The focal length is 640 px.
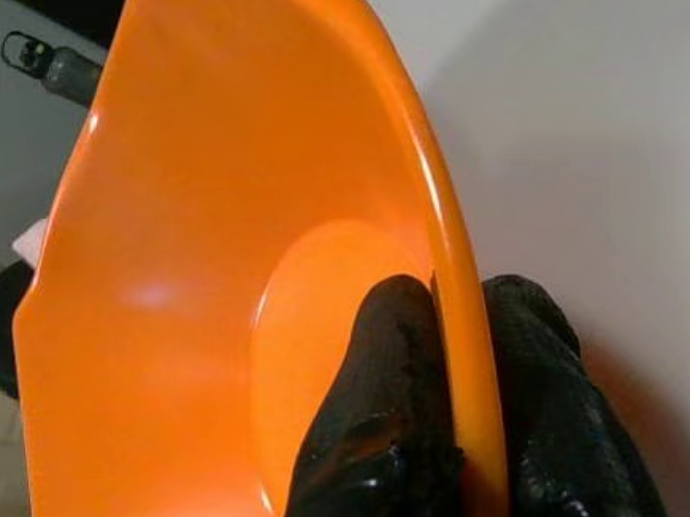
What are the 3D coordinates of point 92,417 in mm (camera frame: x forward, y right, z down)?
(209, -78, 49)

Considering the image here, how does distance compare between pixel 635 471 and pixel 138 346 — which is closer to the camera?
pixel 635 471

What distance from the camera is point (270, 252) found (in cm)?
18.5

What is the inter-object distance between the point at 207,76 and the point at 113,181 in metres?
0.054

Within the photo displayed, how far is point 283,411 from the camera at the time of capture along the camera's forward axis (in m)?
0.186

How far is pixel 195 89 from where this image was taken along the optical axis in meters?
0.162

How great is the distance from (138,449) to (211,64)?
121mm

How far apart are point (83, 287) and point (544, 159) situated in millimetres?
146

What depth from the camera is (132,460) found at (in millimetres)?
205

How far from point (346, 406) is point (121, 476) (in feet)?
0.526

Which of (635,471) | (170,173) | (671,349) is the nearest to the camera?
(635,471)

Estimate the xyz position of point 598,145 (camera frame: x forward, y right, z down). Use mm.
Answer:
(157, 64, -29)

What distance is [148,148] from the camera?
18.4cm

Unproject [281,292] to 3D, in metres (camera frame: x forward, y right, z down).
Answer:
(0.185, -0.017, 0.010)

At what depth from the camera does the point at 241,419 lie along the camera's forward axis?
20.0 cm

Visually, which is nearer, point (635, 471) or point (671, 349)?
point (635, 471)

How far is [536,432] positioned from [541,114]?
0.132 m

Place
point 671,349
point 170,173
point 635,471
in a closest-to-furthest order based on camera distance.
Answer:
point 635,471 < point 671,349 < point 170,173

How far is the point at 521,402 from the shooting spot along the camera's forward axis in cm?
6.6

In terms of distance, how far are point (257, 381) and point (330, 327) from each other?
41 millimetres

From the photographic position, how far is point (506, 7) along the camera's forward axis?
205 millimetres

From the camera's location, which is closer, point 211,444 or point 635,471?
point 635,471

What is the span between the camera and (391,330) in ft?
0.244
